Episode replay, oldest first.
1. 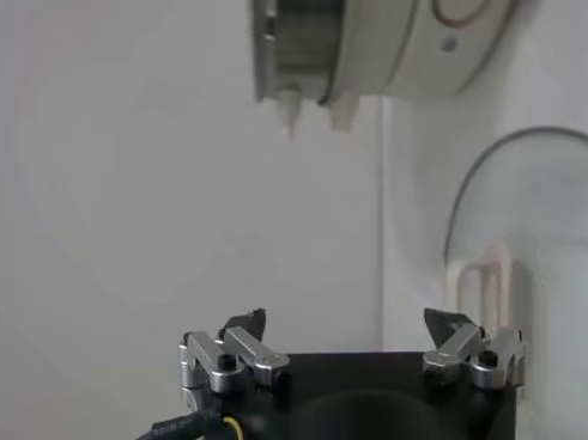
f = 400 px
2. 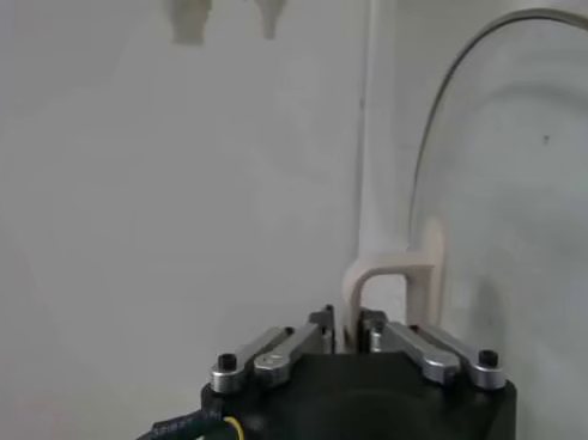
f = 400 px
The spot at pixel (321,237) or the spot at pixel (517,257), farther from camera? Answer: spot at pixel (321,237)
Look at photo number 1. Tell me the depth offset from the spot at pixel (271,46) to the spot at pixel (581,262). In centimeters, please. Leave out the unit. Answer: -6.9
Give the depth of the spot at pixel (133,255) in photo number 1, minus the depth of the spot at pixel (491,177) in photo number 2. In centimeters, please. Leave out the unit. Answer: 48.5
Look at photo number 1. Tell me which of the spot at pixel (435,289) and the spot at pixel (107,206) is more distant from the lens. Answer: spot at pixel (107,206)
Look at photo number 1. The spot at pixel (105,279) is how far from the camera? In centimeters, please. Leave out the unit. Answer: 70.4
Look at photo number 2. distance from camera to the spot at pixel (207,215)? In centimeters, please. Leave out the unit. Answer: 62.1
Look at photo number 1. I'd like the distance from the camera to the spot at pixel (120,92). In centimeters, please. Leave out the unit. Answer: 67.6
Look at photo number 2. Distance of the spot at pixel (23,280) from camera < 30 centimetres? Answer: No
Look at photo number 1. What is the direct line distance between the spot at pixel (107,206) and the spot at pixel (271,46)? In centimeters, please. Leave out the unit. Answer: 48.6
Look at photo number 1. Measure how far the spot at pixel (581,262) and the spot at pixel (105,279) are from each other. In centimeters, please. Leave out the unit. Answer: 69.1
